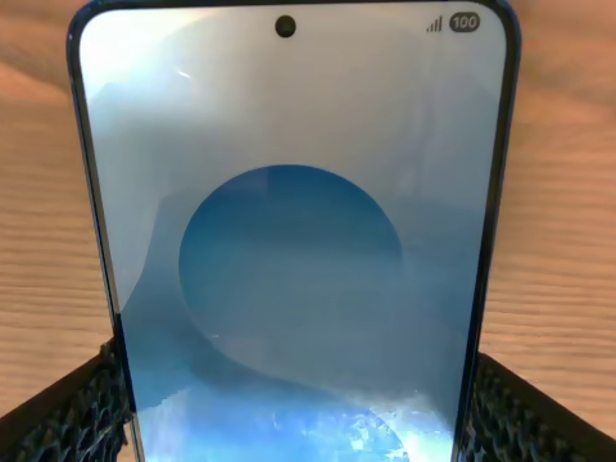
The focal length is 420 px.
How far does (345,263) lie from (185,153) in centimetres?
3.5

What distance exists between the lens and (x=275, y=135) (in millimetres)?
71

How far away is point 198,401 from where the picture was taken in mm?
88

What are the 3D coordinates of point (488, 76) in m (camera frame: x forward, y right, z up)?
(0.068, 0.029, 0.025)

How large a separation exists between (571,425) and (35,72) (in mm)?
154

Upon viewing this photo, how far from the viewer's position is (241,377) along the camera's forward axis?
3.39 inches

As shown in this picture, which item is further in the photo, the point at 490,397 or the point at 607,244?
the point at 607,244

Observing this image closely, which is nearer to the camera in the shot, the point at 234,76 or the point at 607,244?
the point at 234,76

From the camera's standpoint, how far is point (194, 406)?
88 mm

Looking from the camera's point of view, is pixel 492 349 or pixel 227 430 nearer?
pixel 227 430

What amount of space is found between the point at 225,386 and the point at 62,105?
0.318ft

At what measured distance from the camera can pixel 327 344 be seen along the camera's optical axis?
0.274 ft

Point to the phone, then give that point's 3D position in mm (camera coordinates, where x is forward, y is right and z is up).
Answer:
(294,231), at (76, -3, 0)

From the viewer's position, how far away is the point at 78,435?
0.242ft

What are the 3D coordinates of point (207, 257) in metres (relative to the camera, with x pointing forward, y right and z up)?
(0.078, -0.019, -0.005)

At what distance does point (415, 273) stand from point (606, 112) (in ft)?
0.306

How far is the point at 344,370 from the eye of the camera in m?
0.085

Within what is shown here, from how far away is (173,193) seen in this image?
0.074m
